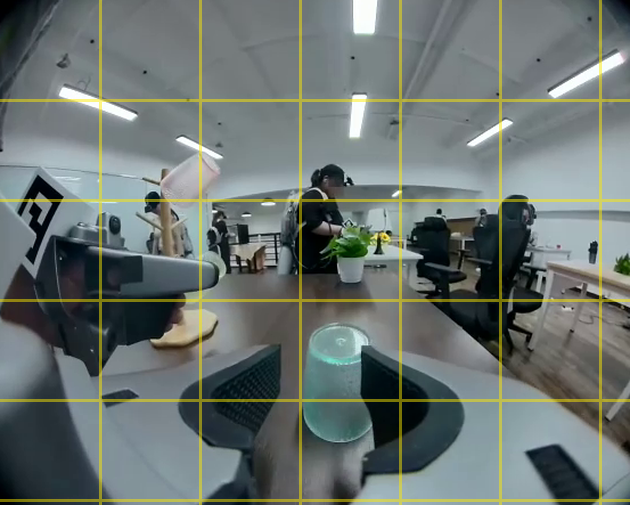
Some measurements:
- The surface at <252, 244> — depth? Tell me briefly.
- 3.91 m.
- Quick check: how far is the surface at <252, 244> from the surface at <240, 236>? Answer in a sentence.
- It comes to 0.35 m.
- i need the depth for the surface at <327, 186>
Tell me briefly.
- Depth: 1.27 m.
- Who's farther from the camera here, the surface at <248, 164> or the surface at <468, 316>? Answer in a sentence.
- I think the surface at <248, 164>.
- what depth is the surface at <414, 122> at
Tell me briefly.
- Close to 3.05 m.
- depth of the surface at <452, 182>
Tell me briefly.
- Estimated at 3.81 m.
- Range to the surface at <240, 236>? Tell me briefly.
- Somewhere near 3.65 m.
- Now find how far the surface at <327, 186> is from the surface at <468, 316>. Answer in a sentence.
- They're about 1.31 m apart.
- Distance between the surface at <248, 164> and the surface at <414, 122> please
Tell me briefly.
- roughly 4.30 m
